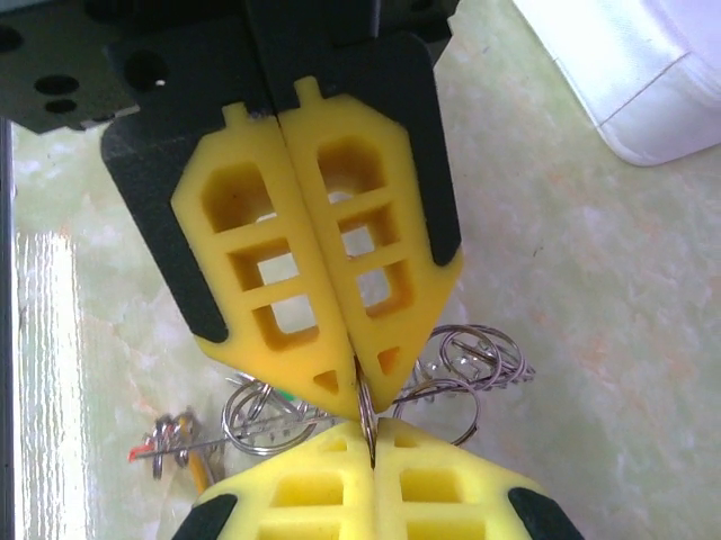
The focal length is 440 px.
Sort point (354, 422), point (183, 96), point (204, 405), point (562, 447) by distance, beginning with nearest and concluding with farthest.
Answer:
point (183, 96) < point (354, 422) < point (204, 405) < point (562, 447)

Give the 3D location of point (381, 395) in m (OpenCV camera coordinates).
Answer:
(0.004, 0.025, 0.089)

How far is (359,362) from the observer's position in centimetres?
8.5

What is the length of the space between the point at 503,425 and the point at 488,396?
0.79 inches

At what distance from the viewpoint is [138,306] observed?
24.8 centimetres

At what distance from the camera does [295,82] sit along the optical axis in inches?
2.58

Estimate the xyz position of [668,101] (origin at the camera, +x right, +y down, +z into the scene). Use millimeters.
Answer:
(230, -128, 328)

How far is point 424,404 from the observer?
0.271m

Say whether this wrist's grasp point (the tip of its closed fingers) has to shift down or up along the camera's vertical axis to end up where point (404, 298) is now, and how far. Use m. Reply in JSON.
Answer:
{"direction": "up", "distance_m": 0.031}

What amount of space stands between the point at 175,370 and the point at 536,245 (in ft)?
0.861

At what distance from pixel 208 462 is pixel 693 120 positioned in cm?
40.9

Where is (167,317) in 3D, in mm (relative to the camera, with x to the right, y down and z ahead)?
(-112, 27, 250)

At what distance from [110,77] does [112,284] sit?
206 mm

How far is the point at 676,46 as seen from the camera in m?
0.311

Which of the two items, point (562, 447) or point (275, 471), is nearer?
point (275, 471)

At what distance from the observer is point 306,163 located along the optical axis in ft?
0.229

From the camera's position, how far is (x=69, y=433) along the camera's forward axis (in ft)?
0.726

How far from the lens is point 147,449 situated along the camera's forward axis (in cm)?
22.7

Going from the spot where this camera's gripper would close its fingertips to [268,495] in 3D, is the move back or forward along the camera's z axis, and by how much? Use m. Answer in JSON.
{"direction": "back", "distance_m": 0.029}

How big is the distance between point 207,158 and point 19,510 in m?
0.238

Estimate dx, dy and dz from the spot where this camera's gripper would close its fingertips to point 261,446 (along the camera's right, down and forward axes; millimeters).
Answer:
(-58, 61, 151)

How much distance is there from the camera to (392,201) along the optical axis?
75 mm

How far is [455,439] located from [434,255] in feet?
0.723

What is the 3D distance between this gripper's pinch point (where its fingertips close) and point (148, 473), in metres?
0.186

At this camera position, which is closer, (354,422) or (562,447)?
(354,422)

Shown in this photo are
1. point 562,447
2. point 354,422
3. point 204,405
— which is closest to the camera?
point 354,422

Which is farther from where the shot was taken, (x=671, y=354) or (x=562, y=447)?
(x=671, y=354)
